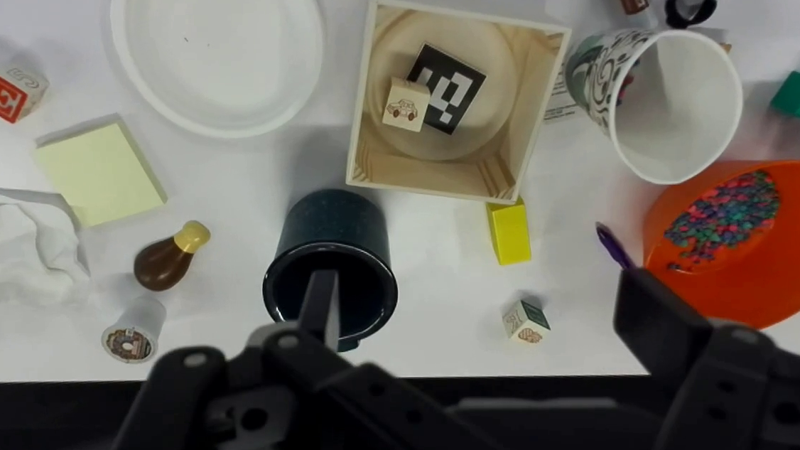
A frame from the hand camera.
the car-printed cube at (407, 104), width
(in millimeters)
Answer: 29 mm.
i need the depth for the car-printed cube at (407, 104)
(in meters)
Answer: 0.382 m.
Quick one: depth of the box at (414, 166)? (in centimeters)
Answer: 42.3 cm.
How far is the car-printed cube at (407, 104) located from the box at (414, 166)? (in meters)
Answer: 0.059 m.
